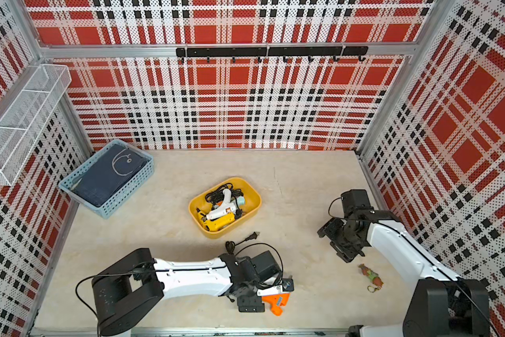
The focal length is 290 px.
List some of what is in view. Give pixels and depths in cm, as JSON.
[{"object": "dark blue folded cloth", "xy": [119, 162], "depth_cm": 109.3}]
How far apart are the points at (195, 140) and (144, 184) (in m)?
0.304
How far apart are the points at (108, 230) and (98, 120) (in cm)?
45.4
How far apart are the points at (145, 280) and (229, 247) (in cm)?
47.8
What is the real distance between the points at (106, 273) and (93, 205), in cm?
53.8
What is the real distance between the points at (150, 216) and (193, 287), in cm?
56.0
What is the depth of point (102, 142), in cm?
125.4
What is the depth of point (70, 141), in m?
1.153
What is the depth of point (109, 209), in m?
1.011
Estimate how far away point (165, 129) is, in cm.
121.3
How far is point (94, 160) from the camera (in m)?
1.120
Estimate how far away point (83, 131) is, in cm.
119.8
